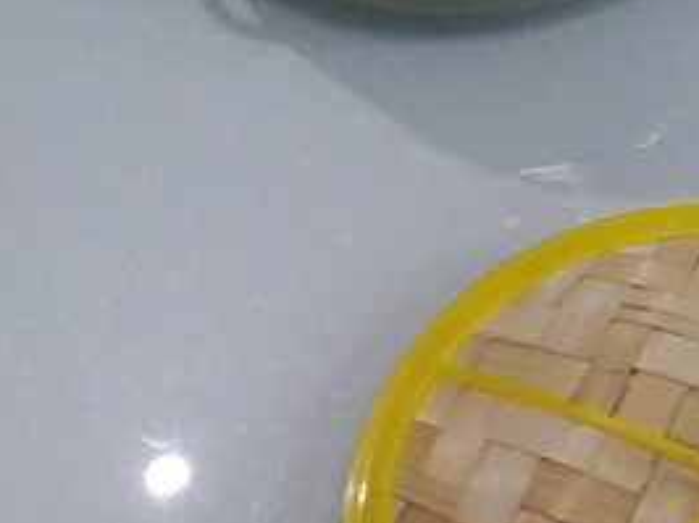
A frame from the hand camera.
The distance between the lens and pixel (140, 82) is 49.9 centimeters.
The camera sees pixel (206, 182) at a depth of 46.5 centimeters.
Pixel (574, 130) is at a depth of 45.7 centimeters.
